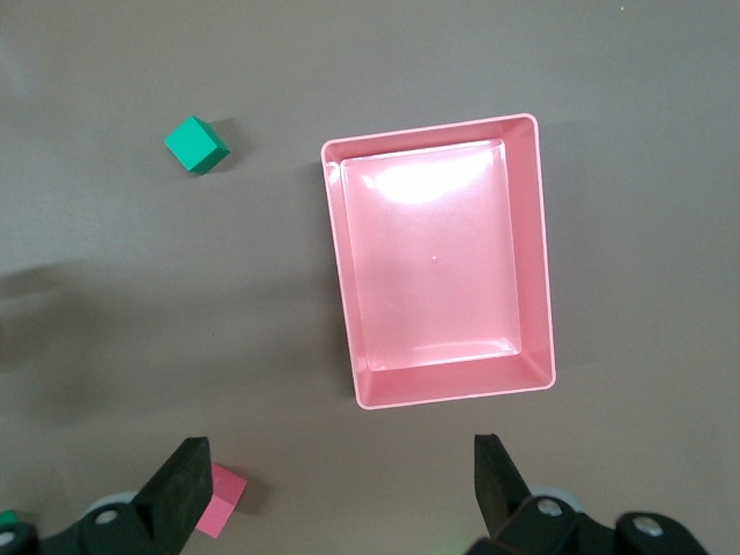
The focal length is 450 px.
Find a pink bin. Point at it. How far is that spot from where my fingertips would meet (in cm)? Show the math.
Where the fingertips would meet: pixel (343, 442), depth ≈ 16.4 cm
Pink bin: pixel (435, 207), depth ≈ 60.1 cm
Ahead = object depth − fingertip depth = 60.1 − 16.4 = 43.7 cm
Right of the fingertips ≈ 9.5 cm
Down from the fingertips ≈ -15.6 cm
Total distance = √(ahead² + right² + down²) = √(43.7² + 9.5² + (-15.6)²) = 47.4 cm
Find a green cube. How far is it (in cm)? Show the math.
Pixel: (197, 145)
Edge pixels: (179, 160), (214, 131)
Size in the image = √((214 − 179)² + (160 − 131)²) = 45 px
Physical size ≈ 5.9 cm
Depth = focal length × physical size ÷ size in the image = 450 × 5.9 ÷ 45 = 59.0 cm
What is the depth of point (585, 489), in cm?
66.3
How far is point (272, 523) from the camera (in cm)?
68.7
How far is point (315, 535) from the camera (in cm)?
68.8
